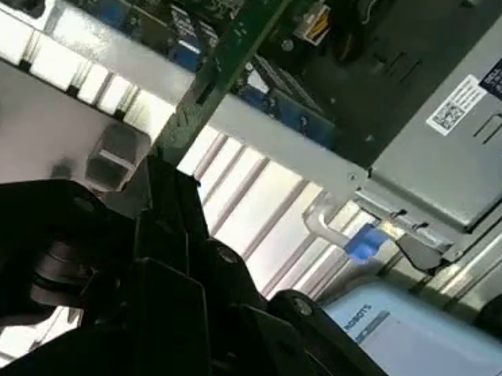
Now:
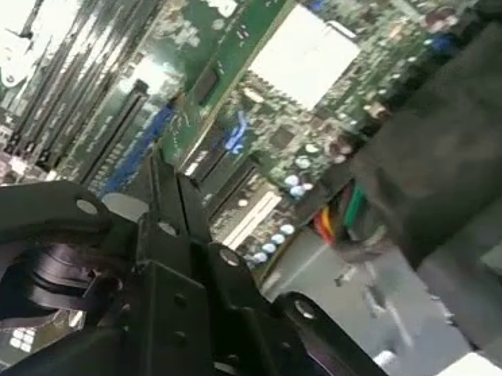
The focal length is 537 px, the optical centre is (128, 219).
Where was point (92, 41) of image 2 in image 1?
out of view
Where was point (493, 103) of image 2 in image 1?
out of view
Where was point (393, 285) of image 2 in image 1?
out of view
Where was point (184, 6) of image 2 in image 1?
out of view
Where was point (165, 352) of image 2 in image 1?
on the gripper
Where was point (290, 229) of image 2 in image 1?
out of view
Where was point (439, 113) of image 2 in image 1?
out of view
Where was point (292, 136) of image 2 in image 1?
out of view
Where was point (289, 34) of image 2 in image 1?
out of view
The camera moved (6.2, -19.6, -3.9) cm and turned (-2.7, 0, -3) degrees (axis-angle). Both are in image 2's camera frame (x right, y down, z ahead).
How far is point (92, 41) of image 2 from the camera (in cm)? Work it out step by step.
Same point in image 1: out of view, so can't triangulate
Depth by eye ≈ 29.4 cm
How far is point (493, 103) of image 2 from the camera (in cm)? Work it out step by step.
Same point in image 1: out of view, so can't triangulate
Depth by eye ≈ 23.0 cm
